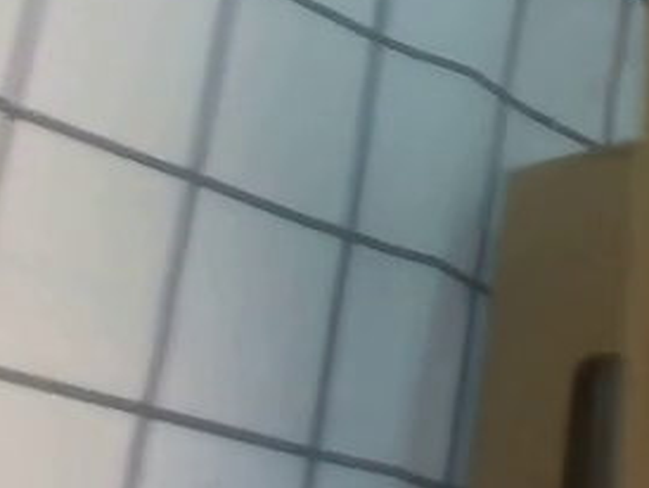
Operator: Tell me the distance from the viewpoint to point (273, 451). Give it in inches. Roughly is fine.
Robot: Maybe 12 inches.
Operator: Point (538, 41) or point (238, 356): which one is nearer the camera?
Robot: Point (238, 356) is in front.
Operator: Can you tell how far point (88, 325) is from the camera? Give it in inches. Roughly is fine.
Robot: The depth is 11 inches.
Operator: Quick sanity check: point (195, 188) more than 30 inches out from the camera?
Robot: No
